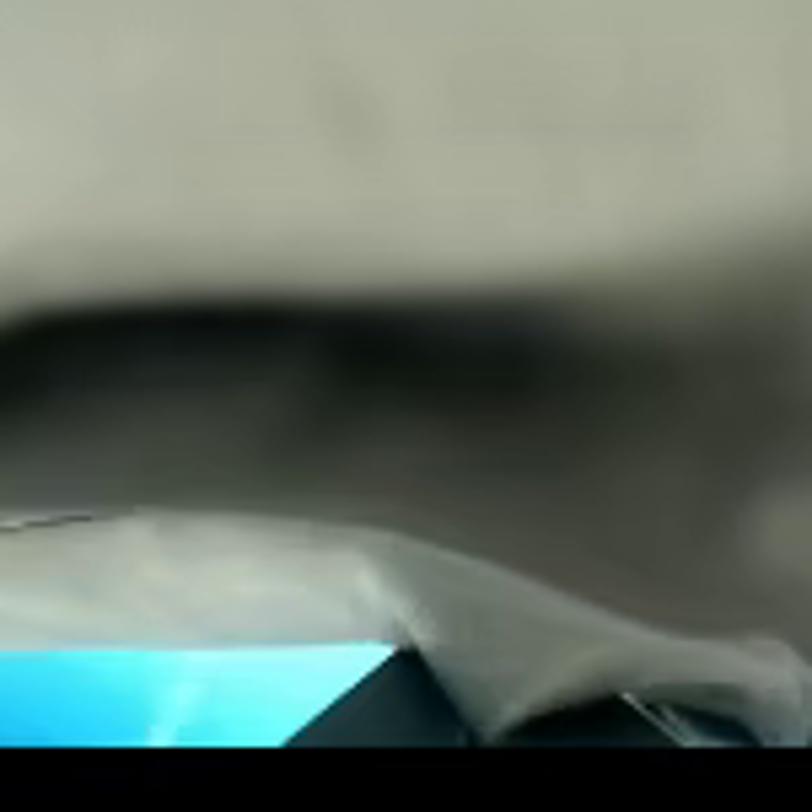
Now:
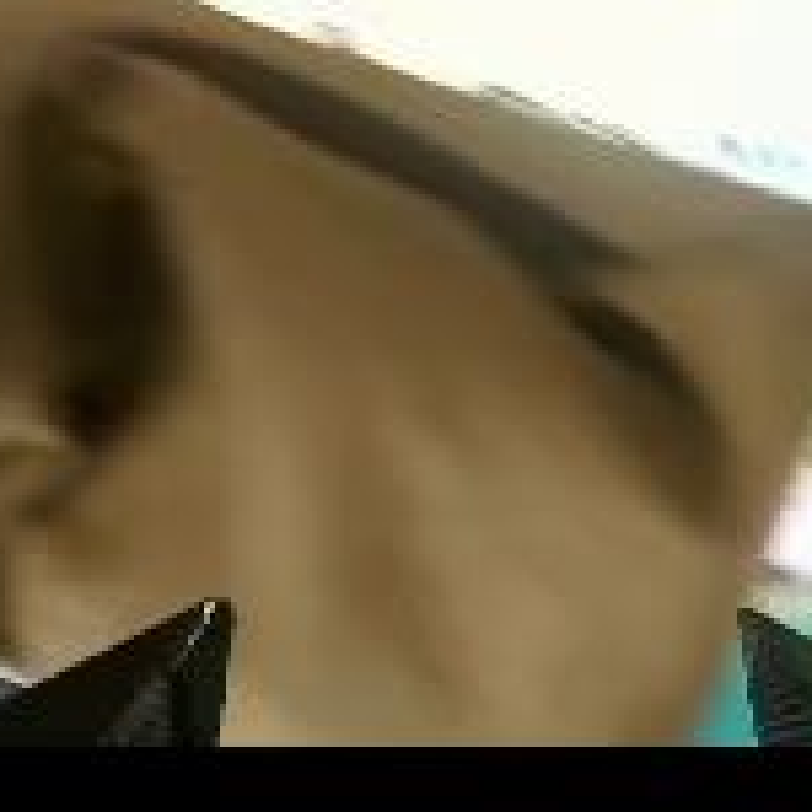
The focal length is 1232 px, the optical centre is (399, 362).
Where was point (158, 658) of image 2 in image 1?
on the gripper
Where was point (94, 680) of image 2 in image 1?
on the gripper
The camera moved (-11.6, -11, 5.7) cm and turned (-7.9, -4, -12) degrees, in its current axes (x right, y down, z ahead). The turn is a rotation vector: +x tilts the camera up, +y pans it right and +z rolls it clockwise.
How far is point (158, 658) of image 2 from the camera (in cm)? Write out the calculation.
Match in image 1: it moves with the camera, so can't triangulate
Estimated depth ≈ 16.9 cm
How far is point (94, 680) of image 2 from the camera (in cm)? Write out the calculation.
Match in image 1: it moves with the camera, so can't triangulate
Estimated depth ≈ 15.7 cm
